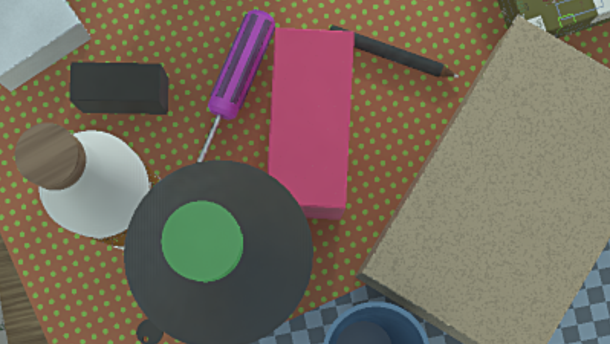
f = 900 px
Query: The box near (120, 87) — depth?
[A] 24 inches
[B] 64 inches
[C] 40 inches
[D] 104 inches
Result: [A] 24 inches
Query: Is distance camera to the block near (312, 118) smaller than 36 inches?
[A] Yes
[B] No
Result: [A] Yes
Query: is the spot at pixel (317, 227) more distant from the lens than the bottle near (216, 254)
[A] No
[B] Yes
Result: [B] Yes
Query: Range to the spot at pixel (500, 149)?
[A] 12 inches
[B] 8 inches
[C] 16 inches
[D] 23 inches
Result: [D] 23 inches
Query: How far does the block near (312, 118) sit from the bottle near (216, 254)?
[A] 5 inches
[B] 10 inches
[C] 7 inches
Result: [B] 10 inches
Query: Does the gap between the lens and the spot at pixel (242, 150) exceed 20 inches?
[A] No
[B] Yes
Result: [B] Yes
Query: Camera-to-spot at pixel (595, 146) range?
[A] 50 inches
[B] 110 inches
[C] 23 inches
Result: [C] 23 inches
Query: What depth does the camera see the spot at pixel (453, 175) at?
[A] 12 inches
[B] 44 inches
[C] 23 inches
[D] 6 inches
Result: [C] 23 inches
